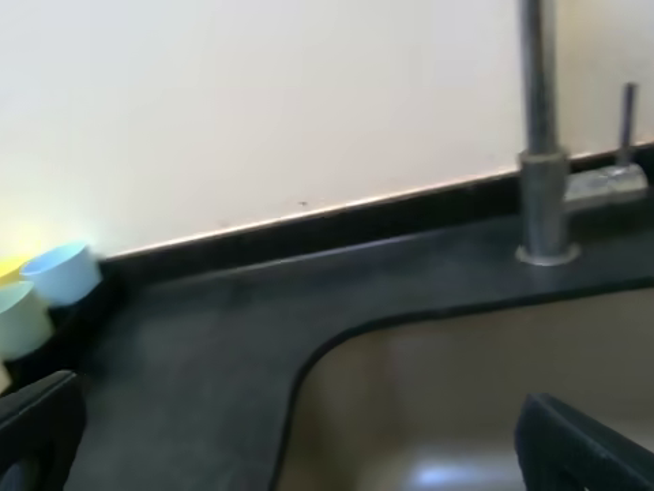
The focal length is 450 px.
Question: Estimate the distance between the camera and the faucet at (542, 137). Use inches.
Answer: about 14.2 in

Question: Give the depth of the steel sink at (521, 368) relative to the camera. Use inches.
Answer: about 15.3 in

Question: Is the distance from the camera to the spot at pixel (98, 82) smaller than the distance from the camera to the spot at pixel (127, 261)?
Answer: yes

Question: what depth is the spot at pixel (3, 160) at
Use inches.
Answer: about 20.0 in

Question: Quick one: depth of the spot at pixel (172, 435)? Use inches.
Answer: about 12.9 in

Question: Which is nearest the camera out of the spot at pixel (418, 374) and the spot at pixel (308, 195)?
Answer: the spot at pixel (418, 374)

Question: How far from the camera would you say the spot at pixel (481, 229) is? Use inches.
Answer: about 18.6 in

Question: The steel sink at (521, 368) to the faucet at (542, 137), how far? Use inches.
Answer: about 7.6 in

